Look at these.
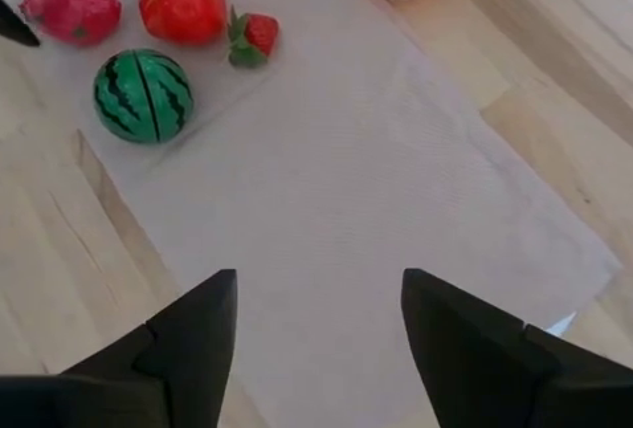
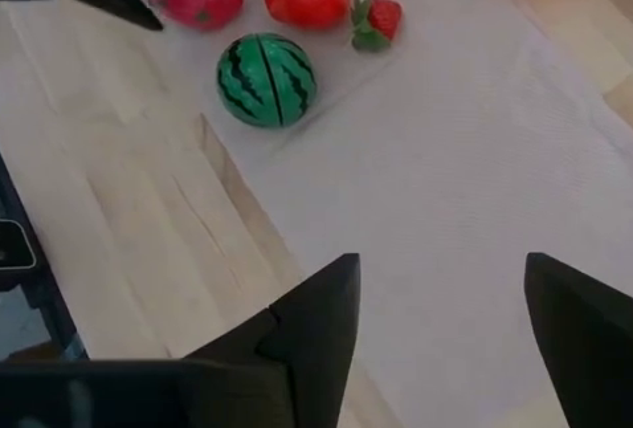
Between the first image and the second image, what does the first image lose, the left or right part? left
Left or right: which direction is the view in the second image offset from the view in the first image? left
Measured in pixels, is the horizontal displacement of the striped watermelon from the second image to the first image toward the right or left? left
